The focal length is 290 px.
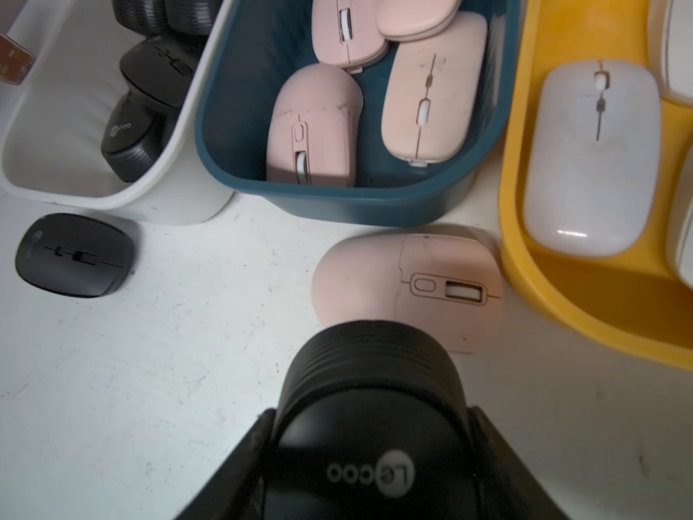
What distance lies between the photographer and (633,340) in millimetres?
84

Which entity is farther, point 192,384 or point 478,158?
point 192,384

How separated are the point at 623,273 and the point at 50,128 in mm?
398

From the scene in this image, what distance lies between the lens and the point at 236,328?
0.206 metres

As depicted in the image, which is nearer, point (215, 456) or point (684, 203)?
point (684, 203)

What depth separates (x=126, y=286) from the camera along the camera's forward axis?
246 mm

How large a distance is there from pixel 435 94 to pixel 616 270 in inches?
5.30

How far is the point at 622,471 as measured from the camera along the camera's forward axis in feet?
0.406

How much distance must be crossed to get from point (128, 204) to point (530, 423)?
9.58 inches

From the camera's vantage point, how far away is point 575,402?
13.5 cm

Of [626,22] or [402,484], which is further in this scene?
[626,22]

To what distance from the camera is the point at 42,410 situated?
9.45 inches

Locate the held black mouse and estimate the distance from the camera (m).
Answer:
(370, 359), 0.077 m

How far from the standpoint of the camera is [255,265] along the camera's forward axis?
0.702ft

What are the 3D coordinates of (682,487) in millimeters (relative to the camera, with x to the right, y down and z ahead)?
(148, 93, 116)

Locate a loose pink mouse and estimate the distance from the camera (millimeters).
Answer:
[409,288], 138 millimeters

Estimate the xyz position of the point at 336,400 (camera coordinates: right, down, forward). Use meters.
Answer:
(-0.002, 0.032, 0.072)

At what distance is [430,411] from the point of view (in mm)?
69

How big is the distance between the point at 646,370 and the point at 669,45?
15.9 cm
